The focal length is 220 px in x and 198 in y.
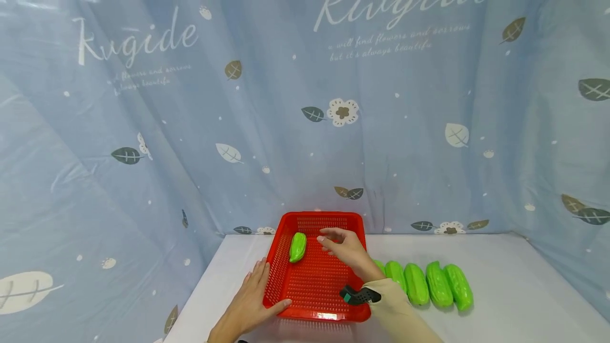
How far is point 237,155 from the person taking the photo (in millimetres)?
642

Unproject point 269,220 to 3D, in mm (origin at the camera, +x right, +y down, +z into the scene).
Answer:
(-134, 192, 784)

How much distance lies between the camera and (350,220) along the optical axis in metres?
0.695

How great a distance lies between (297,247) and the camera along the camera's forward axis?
0.686m

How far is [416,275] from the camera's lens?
566 millimetres

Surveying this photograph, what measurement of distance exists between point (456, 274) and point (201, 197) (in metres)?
0.783

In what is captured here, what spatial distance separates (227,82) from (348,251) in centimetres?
51.4

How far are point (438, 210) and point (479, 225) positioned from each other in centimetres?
14.3

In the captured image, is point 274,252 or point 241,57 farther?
point 274,252

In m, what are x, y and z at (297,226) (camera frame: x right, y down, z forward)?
(-0.035, 0.208, 0.755)

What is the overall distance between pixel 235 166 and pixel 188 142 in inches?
5.87

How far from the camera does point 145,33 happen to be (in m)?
0.495

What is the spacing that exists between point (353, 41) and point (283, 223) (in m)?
0.575

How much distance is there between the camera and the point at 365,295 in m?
0.402

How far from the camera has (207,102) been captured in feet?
1.874

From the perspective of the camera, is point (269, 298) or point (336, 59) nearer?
point (336, 59)

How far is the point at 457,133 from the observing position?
549mm

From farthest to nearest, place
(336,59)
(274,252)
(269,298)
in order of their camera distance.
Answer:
(274,252) → (269,298) → (336,59)

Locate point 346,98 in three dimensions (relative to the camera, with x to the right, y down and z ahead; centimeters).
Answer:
(9.5, -19.7, 54.1)

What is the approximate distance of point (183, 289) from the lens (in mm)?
613

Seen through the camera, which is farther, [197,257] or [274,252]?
[197,257]

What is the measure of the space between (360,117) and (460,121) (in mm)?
249

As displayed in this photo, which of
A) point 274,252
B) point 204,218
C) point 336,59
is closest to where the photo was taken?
point 336,59
